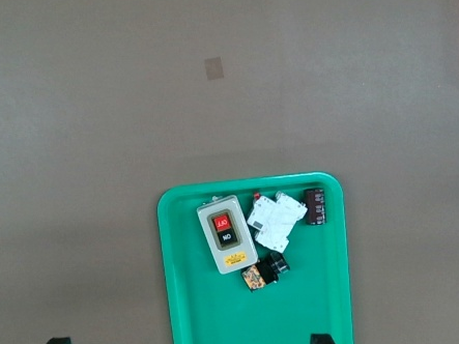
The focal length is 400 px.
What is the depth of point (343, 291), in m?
0.585
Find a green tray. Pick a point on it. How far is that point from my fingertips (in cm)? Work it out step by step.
Where the fingertips would meet: at (193, 343), depth ≈ 16.4 cm
Green tray: at (241, 342), depth ≈ 61.9 cm
Forward = object depth - fingertip depth = 61.9 - 16.4 = 45.5 cm
Right of the fingertips ≈ 4.6 cm
Down from the fingertips ≈ 17.0 cm
Straight-line distance = √(forward² + right² + down²) = √(45.5² + 4.6² + 17.0²) = 48.8 cm
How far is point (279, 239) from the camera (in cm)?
56.6
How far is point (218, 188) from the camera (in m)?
0.571
